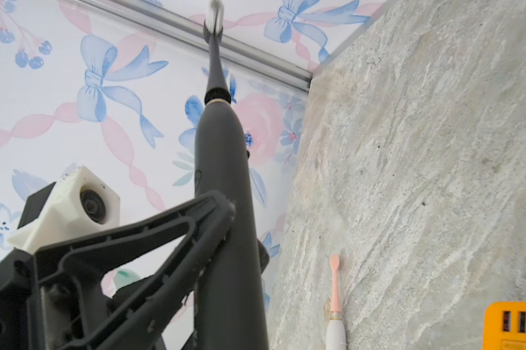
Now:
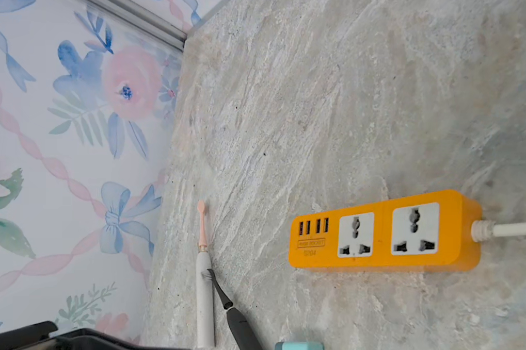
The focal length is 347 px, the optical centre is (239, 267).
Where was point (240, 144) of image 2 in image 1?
[384, 191]
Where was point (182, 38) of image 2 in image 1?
[307, 78]
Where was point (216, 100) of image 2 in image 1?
[349, 140]
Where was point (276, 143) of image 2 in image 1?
[442, 190]
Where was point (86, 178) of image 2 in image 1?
hidden
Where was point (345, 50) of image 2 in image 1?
out of view
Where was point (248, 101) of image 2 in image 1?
[396, 139]
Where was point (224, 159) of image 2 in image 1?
[360, 208]
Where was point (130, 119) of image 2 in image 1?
[250, 166]
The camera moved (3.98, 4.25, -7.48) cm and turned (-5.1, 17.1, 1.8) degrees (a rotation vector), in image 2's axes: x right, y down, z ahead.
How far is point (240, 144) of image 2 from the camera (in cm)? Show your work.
In image 1: (384, 191)
Lens distortion: small, but non-square pixels can throw off triangulation
Depth by eye ≈ 50.8 cm
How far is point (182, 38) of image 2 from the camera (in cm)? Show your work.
In image 1: (307, 78)
Lens distortion: small, but non-square pixels can throw off triangulation
Depth by eye ≈ 75.6 cm
